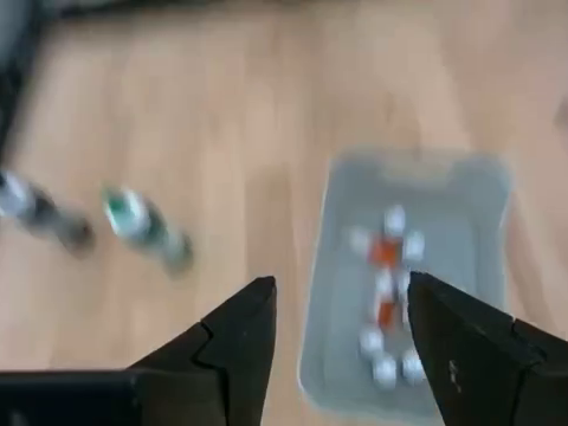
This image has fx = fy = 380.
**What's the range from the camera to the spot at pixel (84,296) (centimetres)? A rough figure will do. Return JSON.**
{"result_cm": 38}

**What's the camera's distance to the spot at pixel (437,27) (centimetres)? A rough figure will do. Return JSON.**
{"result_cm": 44}

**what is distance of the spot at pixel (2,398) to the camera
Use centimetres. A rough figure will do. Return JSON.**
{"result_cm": 4}

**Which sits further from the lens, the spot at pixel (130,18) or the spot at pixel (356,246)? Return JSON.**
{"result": "spot at pixel (130,18)"}

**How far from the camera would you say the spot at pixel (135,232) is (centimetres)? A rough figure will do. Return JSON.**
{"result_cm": 31}

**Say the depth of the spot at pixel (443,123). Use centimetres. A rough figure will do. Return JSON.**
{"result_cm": 39}

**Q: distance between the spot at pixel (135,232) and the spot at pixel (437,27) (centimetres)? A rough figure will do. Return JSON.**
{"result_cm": 40}

